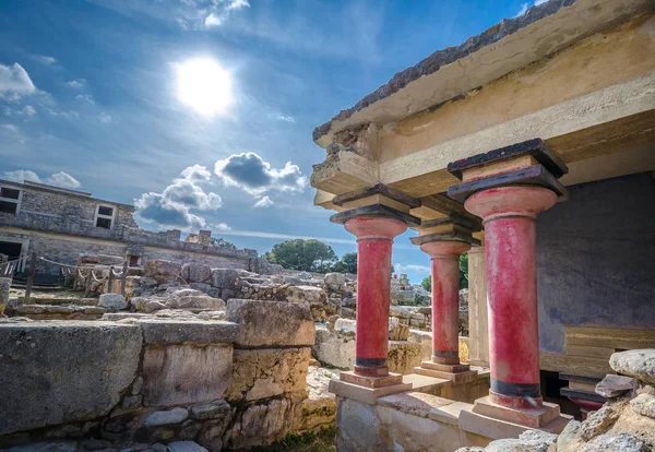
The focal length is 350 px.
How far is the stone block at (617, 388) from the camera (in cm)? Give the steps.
Edges: (594, 387), (635, 387)
Physical size ≈ 18.4 cm
Apparent size = 635 − 594 = 41 px
Depth = focal length × physical size ÷ apparent size = 350 × 18.4 ÷ 41 = 157.1 cm
